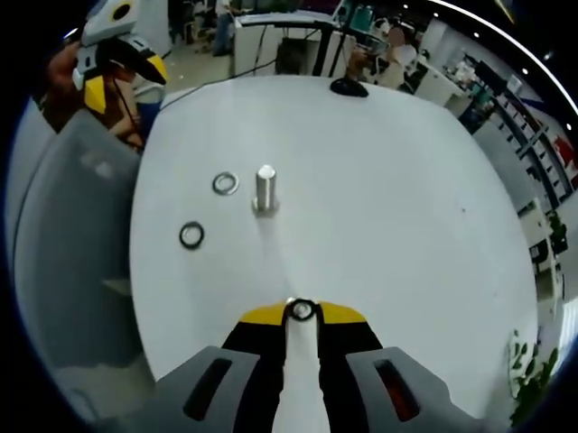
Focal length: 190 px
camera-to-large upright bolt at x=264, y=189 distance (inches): 7.3
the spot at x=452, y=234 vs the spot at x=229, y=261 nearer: spot at x=229, y=261
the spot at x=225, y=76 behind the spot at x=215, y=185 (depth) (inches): 62.5
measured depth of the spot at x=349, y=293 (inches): 7.9
